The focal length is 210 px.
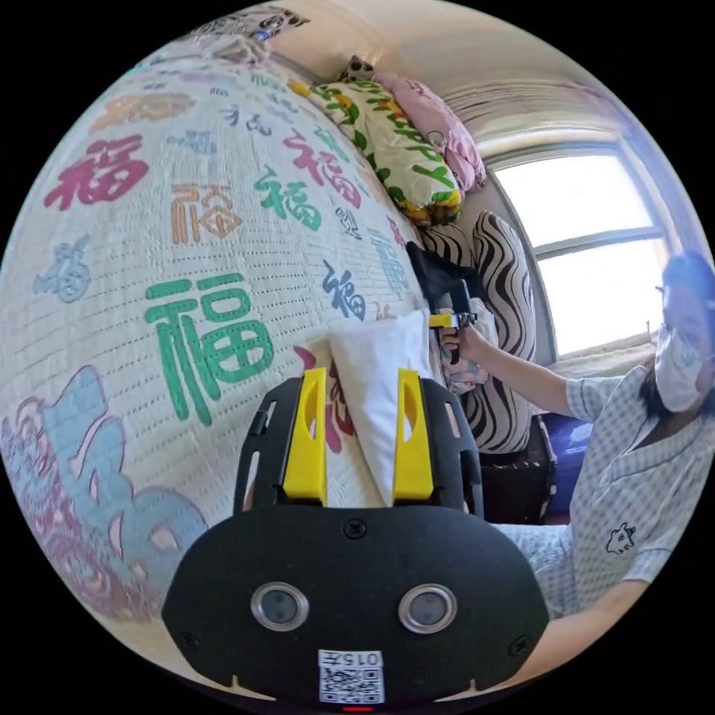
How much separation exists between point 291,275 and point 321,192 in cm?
18.5

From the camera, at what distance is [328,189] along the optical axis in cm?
26.2

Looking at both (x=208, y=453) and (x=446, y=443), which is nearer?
(x=446, y=443)

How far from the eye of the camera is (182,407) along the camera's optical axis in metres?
0.095

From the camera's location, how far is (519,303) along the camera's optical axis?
1.866ft

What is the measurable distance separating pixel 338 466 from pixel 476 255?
0.893m

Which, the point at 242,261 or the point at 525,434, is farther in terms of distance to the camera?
the point at 525,434

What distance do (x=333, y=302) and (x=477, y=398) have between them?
0.595 m

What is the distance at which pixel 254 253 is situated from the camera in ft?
0.492

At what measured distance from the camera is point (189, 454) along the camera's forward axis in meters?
0.091

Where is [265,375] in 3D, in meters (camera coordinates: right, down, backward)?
(-0.070, 0.007, -0.144)

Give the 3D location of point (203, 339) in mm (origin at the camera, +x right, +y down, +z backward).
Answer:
(-102, -16, -112)

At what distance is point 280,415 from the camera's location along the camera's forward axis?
8.6cm

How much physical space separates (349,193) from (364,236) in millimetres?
110

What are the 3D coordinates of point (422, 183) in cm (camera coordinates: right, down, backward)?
(20.0, -59.5, -51.5)

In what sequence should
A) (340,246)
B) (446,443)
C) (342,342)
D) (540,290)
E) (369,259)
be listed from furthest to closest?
(540,290) → (369,259) → (340,246) → (342,342) → (446,443)

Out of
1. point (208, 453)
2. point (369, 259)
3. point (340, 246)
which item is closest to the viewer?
point (208, 453)

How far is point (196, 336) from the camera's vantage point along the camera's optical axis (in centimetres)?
10.9

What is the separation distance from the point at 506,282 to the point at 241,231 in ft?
2.480

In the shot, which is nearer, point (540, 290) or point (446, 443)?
point (446, 443)

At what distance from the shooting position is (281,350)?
15.9 centimetres

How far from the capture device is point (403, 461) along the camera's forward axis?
0.070 meters

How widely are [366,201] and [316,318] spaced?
36.3 cm
